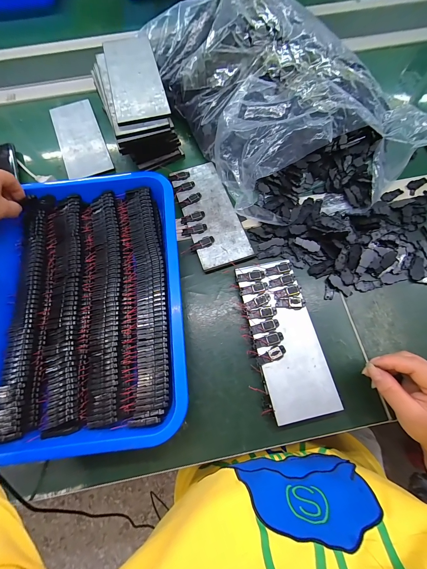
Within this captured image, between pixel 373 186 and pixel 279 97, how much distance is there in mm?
200

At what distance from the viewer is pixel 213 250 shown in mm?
373

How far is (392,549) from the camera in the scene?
194mm

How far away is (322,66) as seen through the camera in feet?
1.332

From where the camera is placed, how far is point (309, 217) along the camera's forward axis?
0.384 metres

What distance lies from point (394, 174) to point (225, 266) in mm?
315

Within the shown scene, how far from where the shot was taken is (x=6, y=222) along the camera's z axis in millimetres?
360

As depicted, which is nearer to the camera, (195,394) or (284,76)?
(195,394)

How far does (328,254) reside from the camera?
368 mm

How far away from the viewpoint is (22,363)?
29.8 cm

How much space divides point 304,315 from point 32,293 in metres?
0.360

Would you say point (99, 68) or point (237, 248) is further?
point (99, 68)

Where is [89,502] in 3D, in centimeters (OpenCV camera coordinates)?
(-46.5, 81.4, 92.3)

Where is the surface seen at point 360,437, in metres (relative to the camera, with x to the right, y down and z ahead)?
(0.269, 0.280, 0.451)

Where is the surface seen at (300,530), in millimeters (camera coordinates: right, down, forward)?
(73, 206, 207)

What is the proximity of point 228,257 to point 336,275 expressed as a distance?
0.517 feet

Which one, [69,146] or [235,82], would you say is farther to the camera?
[69,146]

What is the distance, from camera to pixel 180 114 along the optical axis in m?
0.475

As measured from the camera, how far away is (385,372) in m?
0.266

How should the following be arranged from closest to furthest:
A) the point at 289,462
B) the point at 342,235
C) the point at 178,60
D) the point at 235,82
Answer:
the point at 289,462 < the point at 342,235 < the point at 235,82 < the point at 178,60

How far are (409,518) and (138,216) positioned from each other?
1.437 ft

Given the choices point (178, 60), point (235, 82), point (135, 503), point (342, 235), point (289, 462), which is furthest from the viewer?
point (135, 503)

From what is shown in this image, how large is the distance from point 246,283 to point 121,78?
384 mm
